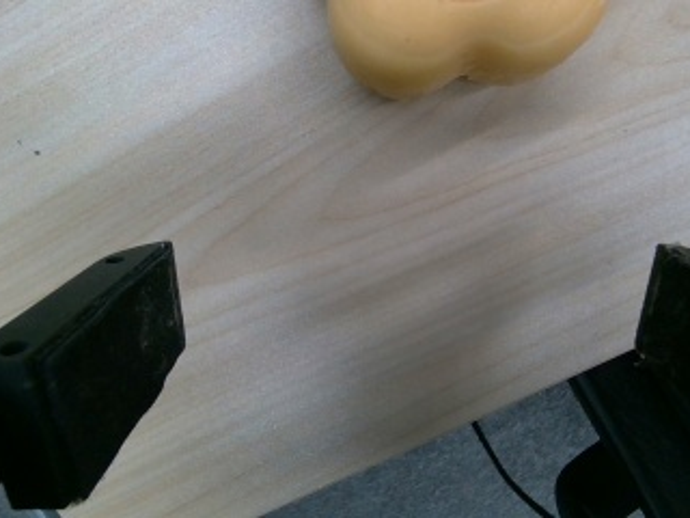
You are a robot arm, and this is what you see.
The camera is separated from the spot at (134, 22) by 117 mm.
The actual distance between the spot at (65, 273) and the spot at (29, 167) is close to 29 mm.
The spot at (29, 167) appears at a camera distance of 127 mm.
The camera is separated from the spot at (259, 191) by 122 mm.
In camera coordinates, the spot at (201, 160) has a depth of 122 mm.
